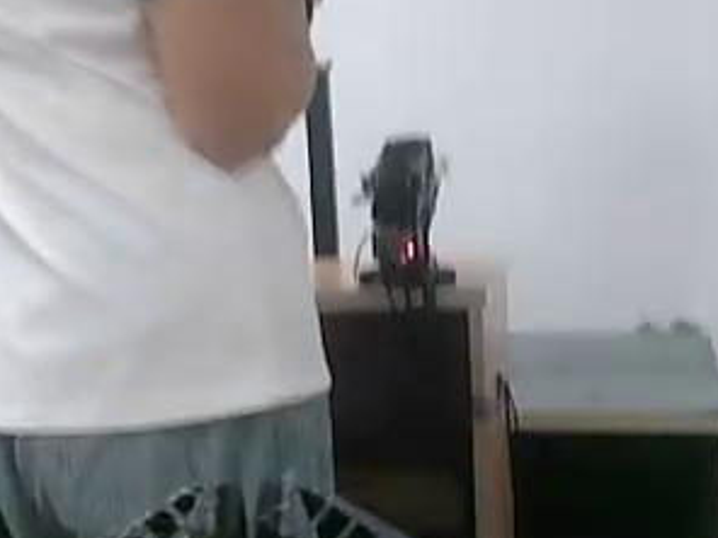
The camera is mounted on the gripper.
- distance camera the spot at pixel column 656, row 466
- 1.43 m
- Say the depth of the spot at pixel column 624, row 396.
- 1.44 m
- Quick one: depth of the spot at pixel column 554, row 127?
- 1.73 m
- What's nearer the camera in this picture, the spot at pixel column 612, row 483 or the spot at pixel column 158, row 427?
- The spot at pixel column 158, row 427
